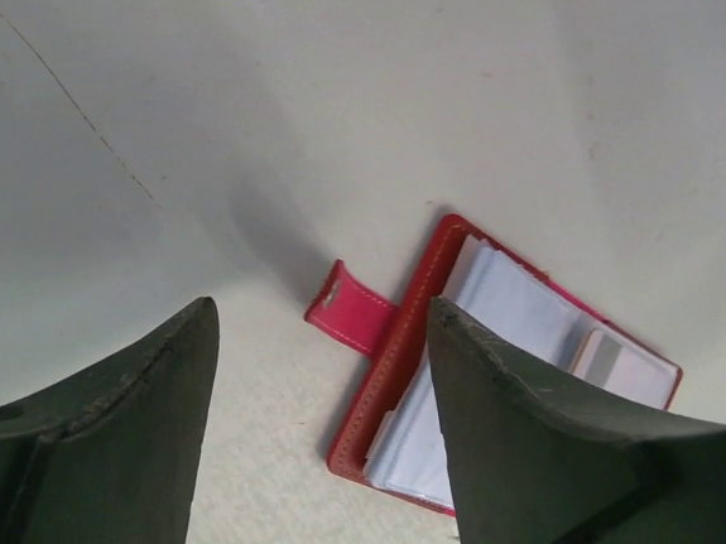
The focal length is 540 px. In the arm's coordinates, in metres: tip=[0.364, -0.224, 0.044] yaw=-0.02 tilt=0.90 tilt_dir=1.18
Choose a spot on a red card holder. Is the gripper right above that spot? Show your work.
Red card holder: at (345, 301)
Going straight down, the gripper lands at: (280, 291)
Gap right in the picture ≈ 0.023 m
Gap up in the picture ≈ -0.006 m
Picture right, in the arm's axes = (cos(yaw), sin(yaw)) = (cos(-0.02), sin(-0.02)) = (1.000, -0.020)
Picture up, in the arm's axes = (-sin(yaw), cos(yaw)) = (0.020, 1.000)
Move = gap right * picture right + gap up * picture up = 0.023 * (1.000, -0.020) + (-0.006) * (0.020, 1.000) = (0.023, -0.006) m
New position = tip + move = (0.364, -0.224) + (0.023, -0.006) = (0.387, -0.230) m
Length of the move = sqrt(0.023^2 + (-0.006)^2) = 0.024 m
Lined up (within 0.02 m)? 0.024 >= 0.02, so no
